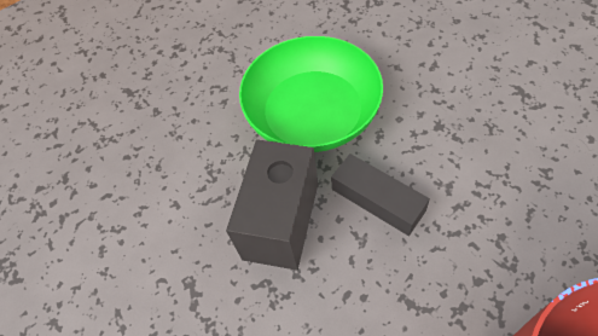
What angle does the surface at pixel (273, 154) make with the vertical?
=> 90 degrees
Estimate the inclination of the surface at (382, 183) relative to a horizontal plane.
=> 0 degrees
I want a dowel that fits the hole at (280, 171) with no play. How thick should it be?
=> 0.7 inches
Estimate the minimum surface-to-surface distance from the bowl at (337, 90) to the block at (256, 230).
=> 0.4 inches
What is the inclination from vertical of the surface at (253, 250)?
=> 0 degrees
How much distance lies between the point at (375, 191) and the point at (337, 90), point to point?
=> 4.1 inches
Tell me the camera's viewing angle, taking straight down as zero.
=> 32 degrees
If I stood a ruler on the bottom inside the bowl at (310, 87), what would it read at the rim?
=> 1.0 inches
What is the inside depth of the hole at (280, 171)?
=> 0.2 inches
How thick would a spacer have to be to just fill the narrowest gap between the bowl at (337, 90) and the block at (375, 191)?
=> 0.3 inches
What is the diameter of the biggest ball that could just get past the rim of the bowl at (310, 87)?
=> 4.1 inches
